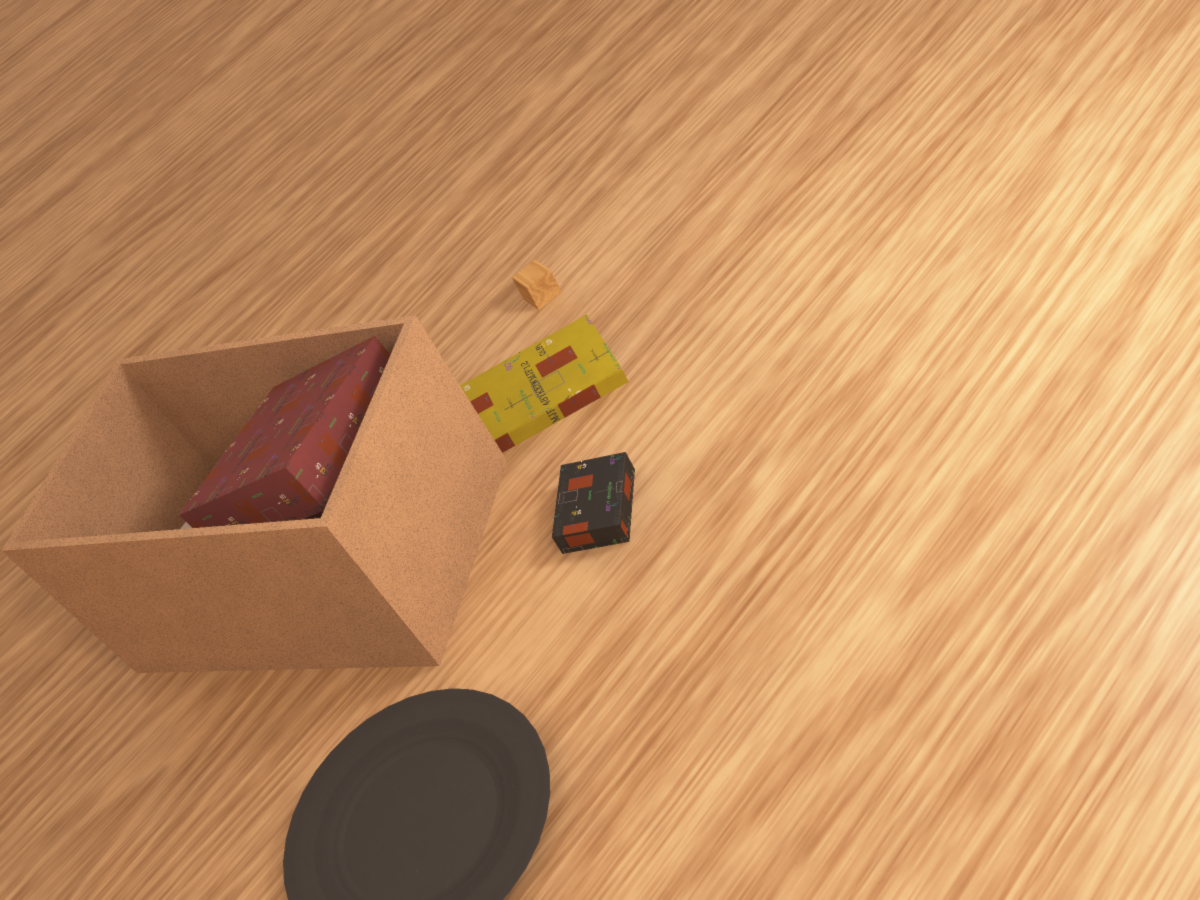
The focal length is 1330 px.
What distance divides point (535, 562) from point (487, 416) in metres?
0.217

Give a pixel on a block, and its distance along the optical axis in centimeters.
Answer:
[536,284], 158.2 centimeters

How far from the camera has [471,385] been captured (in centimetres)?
151.7

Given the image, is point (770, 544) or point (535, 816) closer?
point (535, 816)

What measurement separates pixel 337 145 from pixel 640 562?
109.5 centimetres

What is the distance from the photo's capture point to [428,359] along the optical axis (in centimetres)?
130.8

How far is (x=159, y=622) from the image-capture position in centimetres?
133.1

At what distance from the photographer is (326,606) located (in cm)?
123.6

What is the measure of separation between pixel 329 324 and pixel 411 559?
59.5 centimetres

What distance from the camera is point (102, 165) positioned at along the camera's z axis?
2.364 m

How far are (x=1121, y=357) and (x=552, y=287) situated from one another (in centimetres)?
66.4

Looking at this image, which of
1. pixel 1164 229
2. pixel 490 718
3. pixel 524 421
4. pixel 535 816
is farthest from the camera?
pixel 524 421

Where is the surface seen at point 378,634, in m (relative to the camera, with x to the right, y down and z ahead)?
(-0.209, 0.174, 1.257)

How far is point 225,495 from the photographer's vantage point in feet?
3.971

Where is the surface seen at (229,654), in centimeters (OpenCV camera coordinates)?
(-37.7, 20.8, 135.3)

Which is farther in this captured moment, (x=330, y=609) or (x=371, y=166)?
(x=371, y=166)

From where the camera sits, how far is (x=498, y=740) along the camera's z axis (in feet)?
3.872

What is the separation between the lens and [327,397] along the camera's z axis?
4.087 ft
